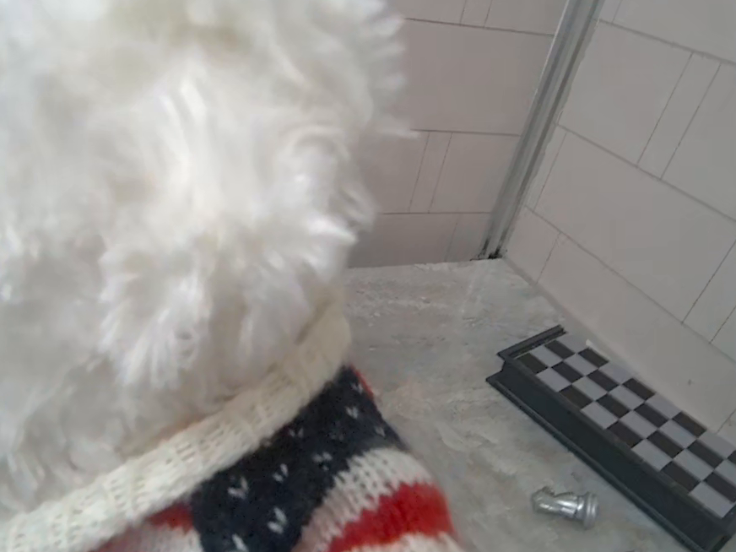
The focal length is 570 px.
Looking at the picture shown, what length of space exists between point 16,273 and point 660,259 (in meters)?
0.811

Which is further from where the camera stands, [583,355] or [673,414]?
[583,355]

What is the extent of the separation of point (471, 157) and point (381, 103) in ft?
2.819

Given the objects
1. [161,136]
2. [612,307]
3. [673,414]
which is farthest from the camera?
[612,307]

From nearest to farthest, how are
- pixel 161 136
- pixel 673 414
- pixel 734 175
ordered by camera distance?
pixel 161 136 < pixel 673 414 < pixel 734 175

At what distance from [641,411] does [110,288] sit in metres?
0.669

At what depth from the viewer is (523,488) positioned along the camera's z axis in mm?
564

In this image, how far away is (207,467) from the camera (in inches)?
3.23

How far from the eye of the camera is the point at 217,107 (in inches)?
2.67

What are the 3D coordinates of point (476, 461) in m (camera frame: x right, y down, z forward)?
(0.101, 0.173, 0.578)

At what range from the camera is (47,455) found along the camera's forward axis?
8.2cm

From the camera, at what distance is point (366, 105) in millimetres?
74

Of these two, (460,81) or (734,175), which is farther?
(460,81)

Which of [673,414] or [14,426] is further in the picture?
[673,414]

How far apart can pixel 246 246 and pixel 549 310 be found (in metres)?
0.827

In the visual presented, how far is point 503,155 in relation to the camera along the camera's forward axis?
93.4cm

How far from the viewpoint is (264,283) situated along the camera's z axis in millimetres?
72

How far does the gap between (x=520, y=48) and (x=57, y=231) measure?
867 millimetres

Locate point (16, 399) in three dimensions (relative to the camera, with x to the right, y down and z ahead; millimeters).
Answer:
(-54, 18, 78)

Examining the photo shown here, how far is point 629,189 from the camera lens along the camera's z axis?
2.656ft

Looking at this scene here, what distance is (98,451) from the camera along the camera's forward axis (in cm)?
8.1

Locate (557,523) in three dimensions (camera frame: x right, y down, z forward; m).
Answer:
(0.166, 0.212, 0.542)
